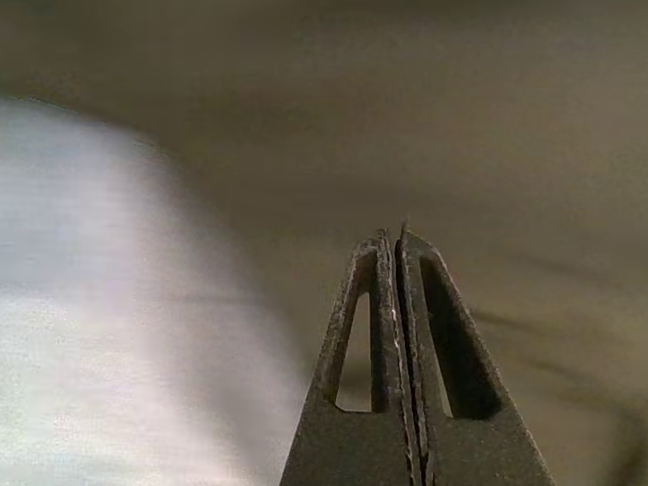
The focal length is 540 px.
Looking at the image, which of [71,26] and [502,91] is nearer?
[71,26]

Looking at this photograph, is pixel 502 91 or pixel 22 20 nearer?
pixel 22 20

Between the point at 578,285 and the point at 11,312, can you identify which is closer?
the point at 11,312

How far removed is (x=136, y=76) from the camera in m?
0.135

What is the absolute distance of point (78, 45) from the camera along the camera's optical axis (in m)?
0.128

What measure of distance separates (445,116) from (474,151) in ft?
0.055

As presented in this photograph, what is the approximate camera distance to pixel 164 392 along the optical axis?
6.30 inches

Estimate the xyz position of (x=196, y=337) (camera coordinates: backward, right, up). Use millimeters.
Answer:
(-161, -38, -28)

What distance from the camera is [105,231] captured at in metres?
0.144

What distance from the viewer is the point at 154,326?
15.4 centimetres

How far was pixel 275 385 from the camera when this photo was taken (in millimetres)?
175

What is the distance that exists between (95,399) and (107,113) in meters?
0.079

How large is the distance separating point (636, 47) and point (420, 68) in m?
0.098

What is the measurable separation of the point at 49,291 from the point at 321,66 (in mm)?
95

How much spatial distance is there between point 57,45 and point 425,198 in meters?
0.110

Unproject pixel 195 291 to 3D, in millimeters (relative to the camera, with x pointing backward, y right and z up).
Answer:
(-158, -37, -14)

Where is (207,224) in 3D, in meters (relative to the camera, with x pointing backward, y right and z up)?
(-0.154, -0.033, 0.005)

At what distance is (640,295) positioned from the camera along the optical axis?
0.221 m

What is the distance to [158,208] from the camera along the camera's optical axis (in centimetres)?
14.8

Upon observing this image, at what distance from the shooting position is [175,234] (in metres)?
0.152

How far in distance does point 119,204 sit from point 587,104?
165 millimetres
